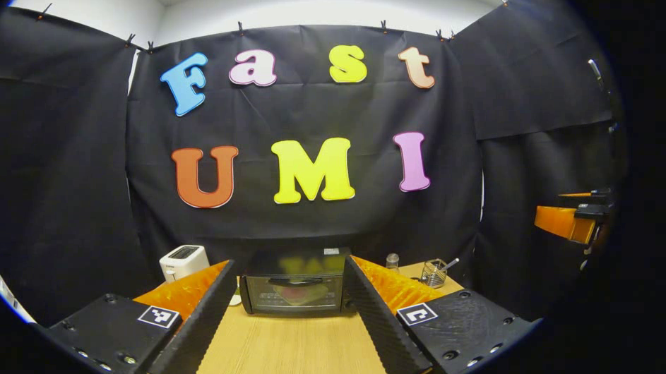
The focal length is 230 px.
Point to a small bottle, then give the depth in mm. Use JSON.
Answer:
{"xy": [392, 261], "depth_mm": 621}

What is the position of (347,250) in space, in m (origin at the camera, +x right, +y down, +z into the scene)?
(0.050, 0.225, 0.685)

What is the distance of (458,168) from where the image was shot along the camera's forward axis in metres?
0.943

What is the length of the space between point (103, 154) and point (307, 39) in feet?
3.593

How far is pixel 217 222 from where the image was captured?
825mm

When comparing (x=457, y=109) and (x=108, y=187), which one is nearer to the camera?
(x=108, y=187)

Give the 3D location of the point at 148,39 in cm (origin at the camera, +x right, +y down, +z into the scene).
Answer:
(-101.7, -95.9, 68.3)

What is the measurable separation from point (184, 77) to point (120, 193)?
0.676m

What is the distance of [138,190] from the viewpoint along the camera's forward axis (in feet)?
2.320

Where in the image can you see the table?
(294, 358)

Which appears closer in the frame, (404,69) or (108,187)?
(108,187)

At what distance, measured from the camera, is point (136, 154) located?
2.274 ft

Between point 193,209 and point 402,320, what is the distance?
945mm

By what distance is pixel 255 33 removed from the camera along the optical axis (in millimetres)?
794

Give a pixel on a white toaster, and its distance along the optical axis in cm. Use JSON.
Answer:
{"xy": [183, 261], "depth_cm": 58.3}

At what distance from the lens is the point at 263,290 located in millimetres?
523

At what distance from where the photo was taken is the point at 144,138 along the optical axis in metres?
0.708

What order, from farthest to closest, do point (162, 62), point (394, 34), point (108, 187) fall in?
point (394, 34)
point (162, 62)
point (108, 187)

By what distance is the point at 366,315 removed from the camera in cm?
10.4

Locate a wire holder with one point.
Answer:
(435, 272)

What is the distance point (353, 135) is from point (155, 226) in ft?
3.287

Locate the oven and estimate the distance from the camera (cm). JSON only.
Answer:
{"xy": [294, 291], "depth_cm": 54.6}
